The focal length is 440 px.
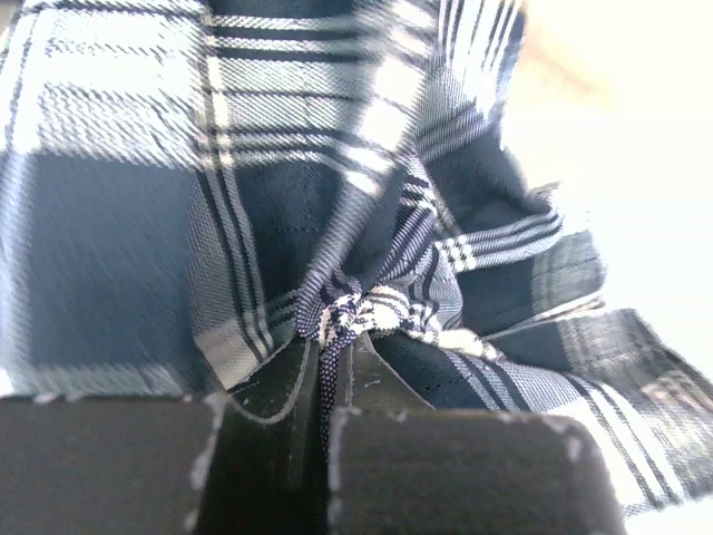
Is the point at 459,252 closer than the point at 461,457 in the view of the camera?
No

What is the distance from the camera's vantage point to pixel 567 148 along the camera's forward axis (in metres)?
0.318

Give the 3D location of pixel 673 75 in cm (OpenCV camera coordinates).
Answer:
(23.9, -14.6, 32.3)

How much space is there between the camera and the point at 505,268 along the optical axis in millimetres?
257

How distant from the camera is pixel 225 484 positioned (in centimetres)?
3.8

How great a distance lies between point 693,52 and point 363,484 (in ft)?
1.398

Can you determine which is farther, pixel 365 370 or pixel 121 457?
pixel 365 370

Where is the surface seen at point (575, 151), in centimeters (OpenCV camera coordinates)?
(16.3, -8.8, 32.0)

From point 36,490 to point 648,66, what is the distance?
16.06 inches

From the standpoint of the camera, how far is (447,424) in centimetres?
3.2

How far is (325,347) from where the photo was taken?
108mm

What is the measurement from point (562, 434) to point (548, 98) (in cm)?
32.9

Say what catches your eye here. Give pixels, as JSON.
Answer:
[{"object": "skirt", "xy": [279, 201]}]

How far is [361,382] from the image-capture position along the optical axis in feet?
0.282

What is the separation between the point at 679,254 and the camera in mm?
361

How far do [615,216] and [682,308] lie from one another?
112 mm

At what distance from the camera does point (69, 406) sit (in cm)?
3.4
